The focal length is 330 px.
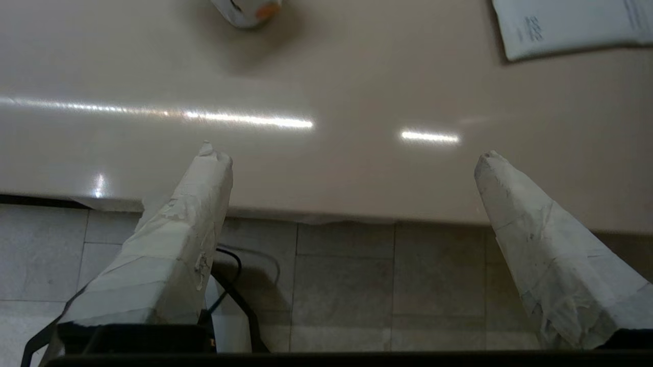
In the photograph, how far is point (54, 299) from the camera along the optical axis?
101.2cm

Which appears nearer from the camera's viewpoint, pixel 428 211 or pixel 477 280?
pixel 428 211

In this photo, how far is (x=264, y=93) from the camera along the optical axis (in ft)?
0.682

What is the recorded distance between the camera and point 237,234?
1.097m

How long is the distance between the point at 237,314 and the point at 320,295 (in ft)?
0.895

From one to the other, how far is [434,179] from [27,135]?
0.247m

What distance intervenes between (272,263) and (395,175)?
96.1 centimetres

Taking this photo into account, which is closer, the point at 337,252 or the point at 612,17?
the point at 612,17

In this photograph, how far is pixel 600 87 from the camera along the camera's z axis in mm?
232

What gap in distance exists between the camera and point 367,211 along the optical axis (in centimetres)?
20.4

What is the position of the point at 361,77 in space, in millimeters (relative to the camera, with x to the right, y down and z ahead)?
(21, -69, 216)

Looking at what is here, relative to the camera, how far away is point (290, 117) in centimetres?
20.7

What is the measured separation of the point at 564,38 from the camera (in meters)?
0.226

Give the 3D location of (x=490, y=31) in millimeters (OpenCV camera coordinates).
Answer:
(113, -107, 230)

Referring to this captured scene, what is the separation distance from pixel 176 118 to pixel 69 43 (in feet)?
0.267

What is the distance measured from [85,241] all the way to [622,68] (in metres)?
1.290

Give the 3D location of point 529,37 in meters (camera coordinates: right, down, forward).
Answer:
(0.137, -0.100, 0.223)

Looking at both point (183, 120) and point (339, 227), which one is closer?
point (183, 120)

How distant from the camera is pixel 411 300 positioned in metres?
1.128

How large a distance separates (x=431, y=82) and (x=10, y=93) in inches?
10.21

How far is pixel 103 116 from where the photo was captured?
0.196 metres
